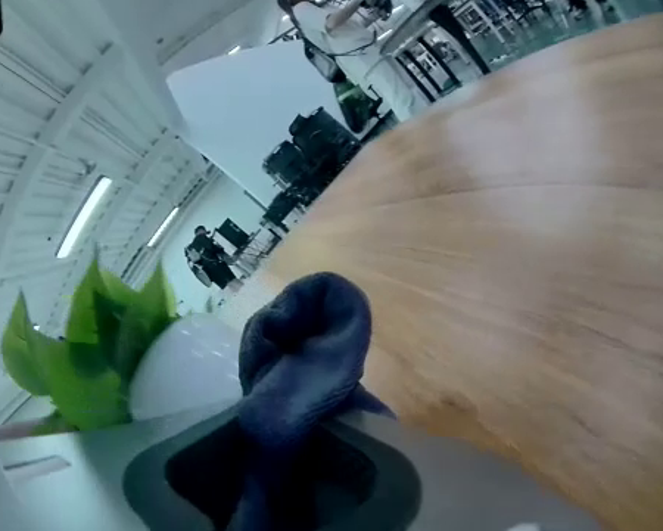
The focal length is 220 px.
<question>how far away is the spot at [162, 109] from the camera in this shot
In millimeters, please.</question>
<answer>1944 millimeters</answer>
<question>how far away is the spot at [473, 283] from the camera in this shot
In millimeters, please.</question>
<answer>153 millimeters</answer>
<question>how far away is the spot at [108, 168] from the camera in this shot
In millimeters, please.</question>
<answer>1920 millimeters</answer>
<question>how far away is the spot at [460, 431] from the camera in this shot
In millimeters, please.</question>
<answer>92 millimeters</answer>
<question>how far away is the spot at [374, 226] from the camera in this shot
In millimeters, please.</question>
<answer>334 millimeters</answer>
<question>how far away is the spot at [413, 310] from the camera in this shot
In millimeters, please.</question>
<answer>176 millimeters</answer>
